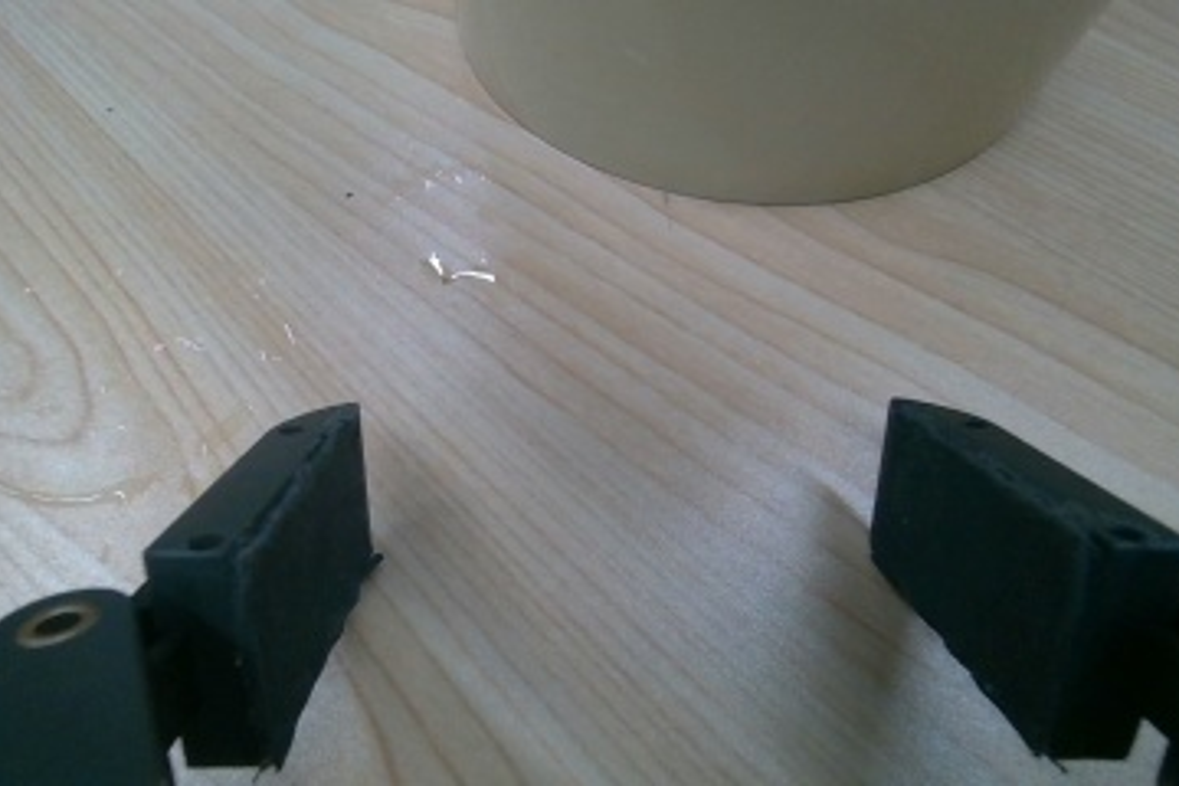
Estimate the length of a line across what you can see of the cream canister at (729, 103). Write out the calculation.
Real size ≈ 10.5 cm
Edges: (496, 103), (1029, 103)
Size in pixels = 1029 − 496 = 533 px
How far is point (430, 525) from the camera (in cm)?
10.6
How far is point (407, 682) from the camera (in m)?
0.095
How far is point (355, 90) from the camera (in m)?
0.155
